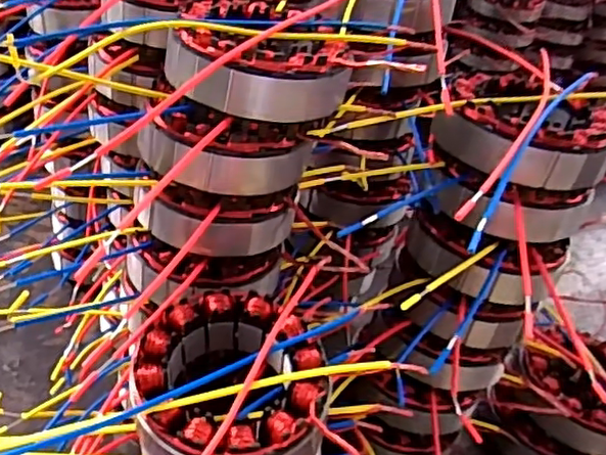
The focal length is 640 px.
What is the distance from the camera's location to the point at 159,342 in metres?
0.287

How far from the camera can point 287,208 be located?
1.099 feet

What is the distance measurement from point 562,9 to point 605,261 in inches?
14.24

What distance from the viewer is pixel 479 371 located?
17.30 inches

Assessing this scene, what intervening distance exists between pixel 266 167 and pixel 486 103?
0.124m

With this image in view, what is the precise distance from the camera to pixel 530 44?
85.8cm

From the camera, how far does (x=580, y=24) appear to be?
0.896 m

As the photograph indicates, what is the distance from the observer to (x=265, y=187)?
0.312 metres

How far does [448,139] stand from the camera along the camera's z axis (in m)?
0.363

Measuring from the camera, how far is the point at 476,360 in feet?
1.418

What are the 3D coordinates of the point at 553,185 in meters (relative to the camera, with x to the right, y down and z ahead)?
(0.122, -0.022, 0.347)

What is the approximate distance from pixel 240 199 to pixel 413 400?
8.24 inches

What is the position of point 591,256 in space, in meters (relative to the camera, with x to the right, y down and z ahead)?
(0.299, 0.029, 0.754)

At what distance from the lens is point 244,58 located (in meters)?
0.269

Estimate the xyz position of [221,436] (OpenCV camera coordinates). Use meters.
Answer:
(-0.033, 0.081, 0.253)

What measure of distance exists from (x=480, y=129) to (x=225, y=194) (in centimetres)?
13.7
